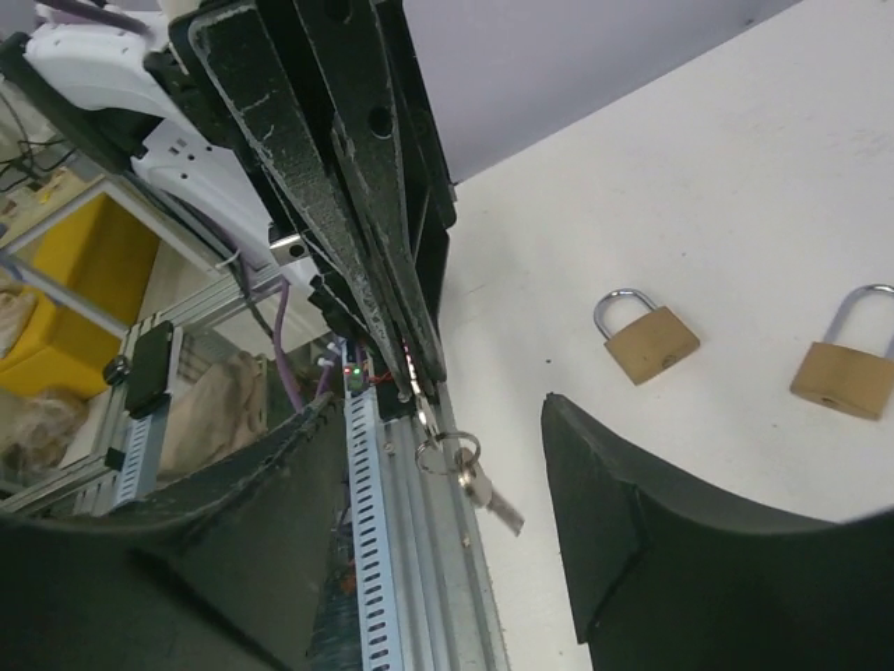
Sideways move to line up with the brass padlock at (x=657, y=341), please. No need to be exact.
Around 18cm to the right.
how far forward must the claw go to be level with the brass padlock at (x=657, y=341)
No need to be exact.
Roughly 22cm.
